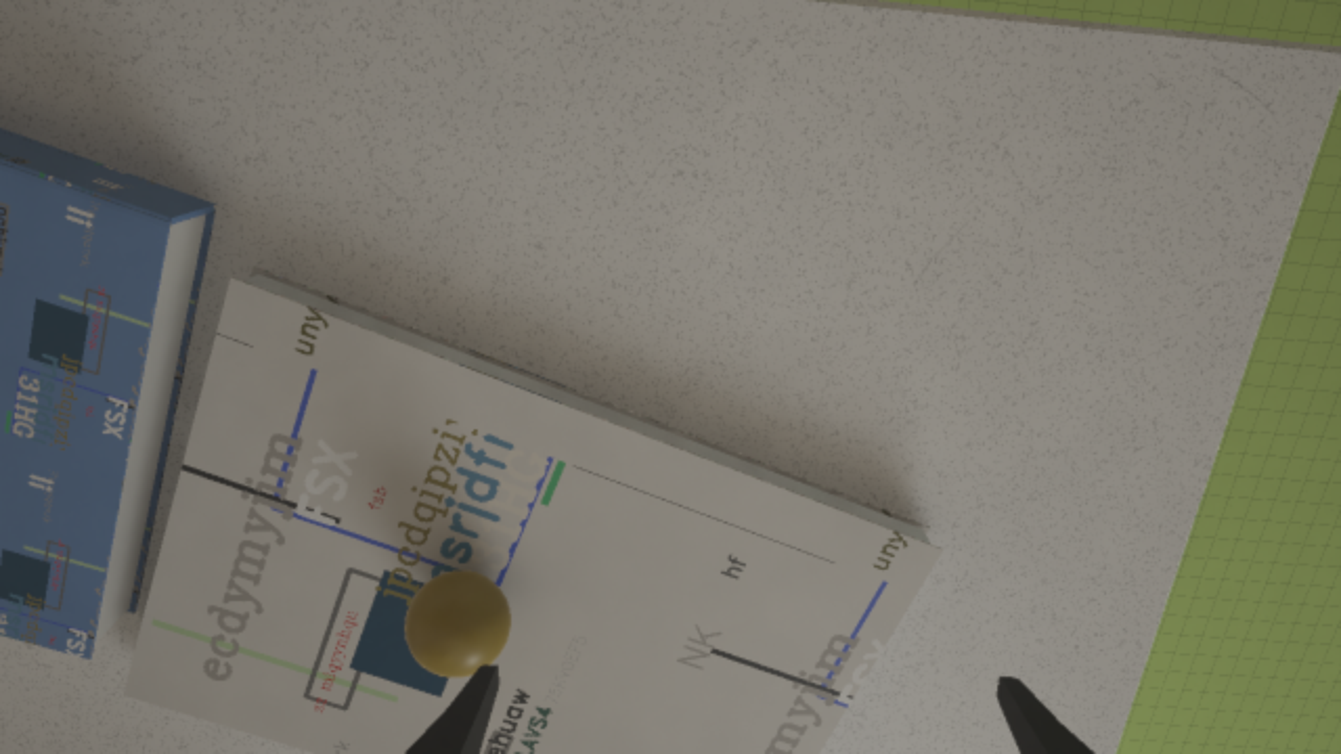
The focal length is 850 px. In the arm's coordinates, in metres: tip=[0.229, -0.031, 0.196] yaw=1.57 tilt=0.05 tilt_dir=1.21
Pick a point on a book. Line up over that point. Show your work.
Book: pixel (520, 493)
Spot straight below the gripper: (707, 414)
Gap right in the picture ≈ -0.058 m
Gap up in the picture ≈ -0.020 m
Picture right, in the arm's axes = (cos(yaw), sin(yaw)) = (cos(1.57), sin(1.57)) = (0.001, 1.000)
Picture up, in the arm's axes = (-sin(yaw), cos(yaw)) = (-1.000, 0.001)
Move = gap right × picture right + gap up × picture up = -0.058 × (0.001, 1.000) + (-0.020) × (-1.000, 0.001) = (0.020, -0.058) m
New position = tip + move = (0.229, -0.031) + (0.020, -0.058) = (0.249, -0.089) m
Length of the move = √(0.020² + (-0.058)²) = 0.061 m
Already lined up (within 0.02 m)? 0.061 ≥ 0.02, so no
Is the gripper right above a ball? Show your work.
Ball: pixel (457, 623)
Spot straight below the gripper: (707, 414)
Gap right in the picture ≈ -0.073 m
Gap up in the picture ≈ -0.047 m
Picture right, in the arm's axes = (cos(yaw), sin(yaw)) = (cos(1.57), sin(1.57)) = (0.001, 1.000)
Picture up, in the arm's axes = (-sin(yaw), cos(yaw)) = (-1.000, 0.001)
Move = gap right × picture right + gap up × picture up = -0.073 × (0.001, 1.000) + (-0.047) × (-1.000, 0.001) = (0.047, -0.073) m
New position = tip + move = (0.229, -0.031) + (0.047, -0.073) = (0.276, -0.104) m
Length of the move = √(0.047² + (-0.073)²) = 0.087 m
Lined up (within 0.02 m)? 0.087 ≥ 0.02, so no
